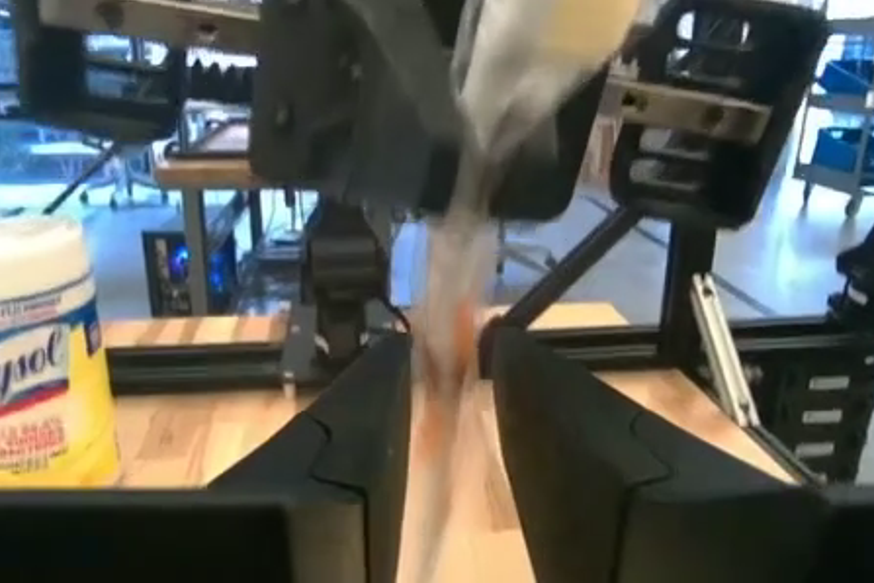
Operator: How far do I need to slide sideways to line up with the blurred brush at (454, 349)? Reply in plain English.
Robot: The lateral shift required before the jaws line up with the blurred brush at (454, 349) is 0.001m to the left.
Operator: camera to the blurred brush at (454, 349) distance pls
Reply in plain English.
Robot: Along the camera's viewing axis, the blurred brush at (454, 349) is 0.102m out.
